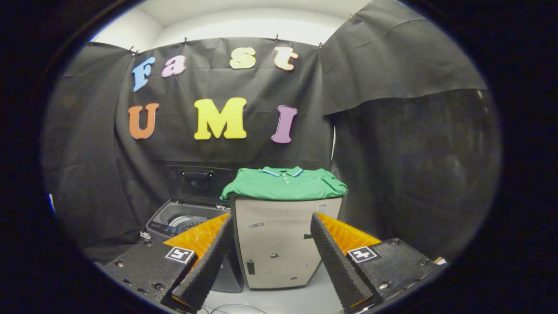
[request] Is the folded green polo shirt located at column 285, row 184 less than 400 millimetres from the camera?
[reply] Nope
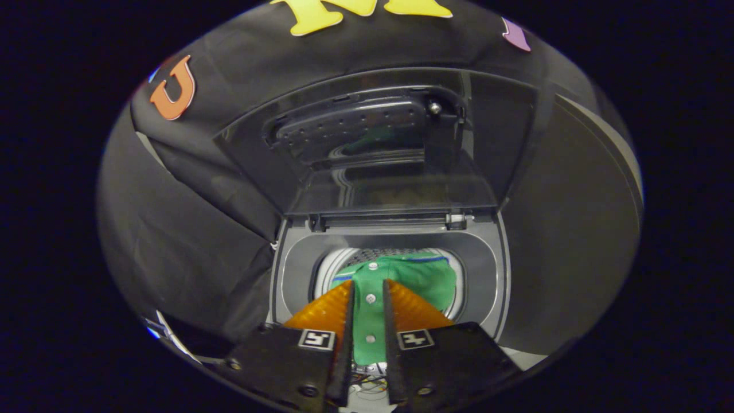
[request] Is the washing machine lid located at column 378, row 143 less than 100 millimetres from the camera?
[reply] Nope
